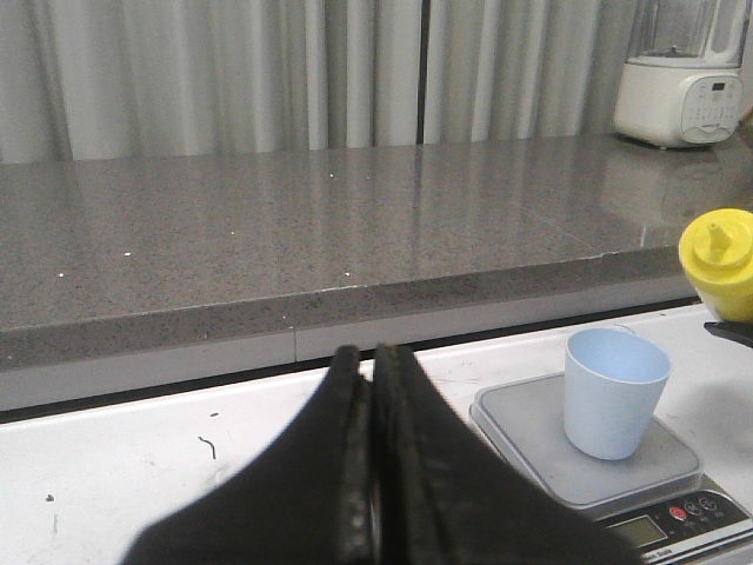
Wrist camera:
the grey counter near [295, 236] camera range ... 73.8 cm
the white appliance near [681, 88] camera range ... 114.9 cm
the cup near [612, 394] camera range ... 42.1 cm
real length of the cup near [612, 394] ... 10.3 cm
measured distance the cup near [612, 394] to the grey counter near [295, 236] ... 43.8 cm
